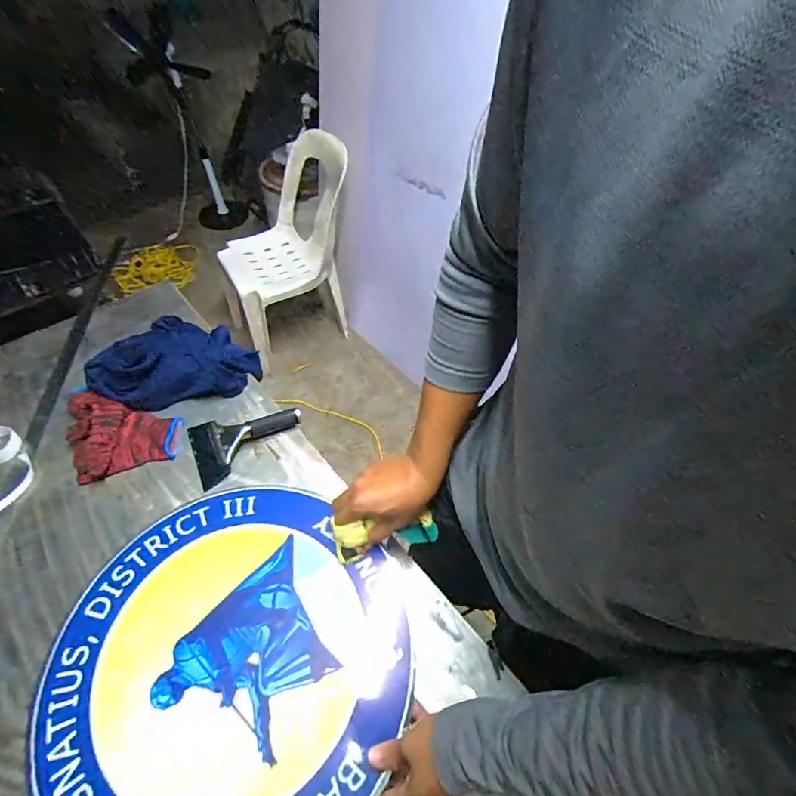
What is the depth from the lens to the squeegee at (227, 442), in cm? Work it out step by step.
Edges: (192, 451), (300, 420)
Physical span across the line of sight ≈ 18.6 cm
Apparent span = √((300 − 192)² + (451 − 420)²) = 112 px
Focal length ≈ 430 px
Depth = focal length × physical span / apparent span = 430 × 18.6 / 112 = 71.4 cm
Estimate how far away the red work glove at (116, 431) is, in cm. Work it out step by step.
Edges: (66, 433), (176, 433)
Physical span across the line of sight ≈ 17.8 cm
Apparent span = 176 − 66 = 110 px
Depth = focal length × physical span / apparent span = 430 × 17.8 / 110 = 69.6 cm
